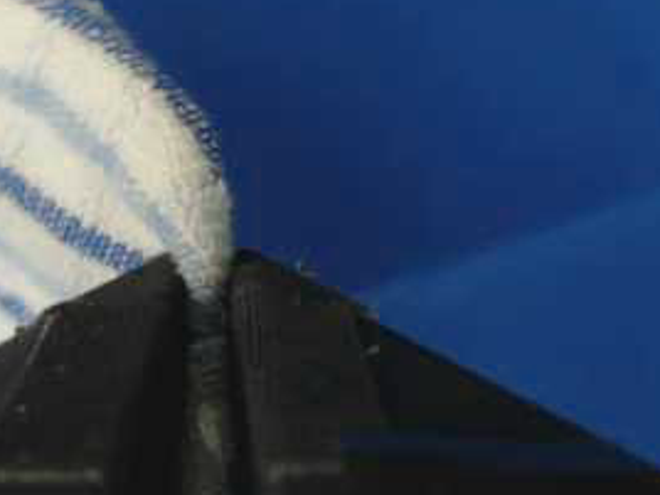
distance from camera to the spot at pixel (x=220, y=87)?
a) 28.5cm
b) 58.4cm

a

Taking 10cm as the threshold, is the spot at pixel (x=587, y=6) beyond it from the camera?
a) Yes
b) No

a

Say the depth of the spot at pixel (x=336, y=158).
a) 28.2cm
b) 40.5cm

a

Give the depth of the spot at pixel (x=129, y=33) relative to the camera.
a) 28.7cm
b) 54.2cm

a

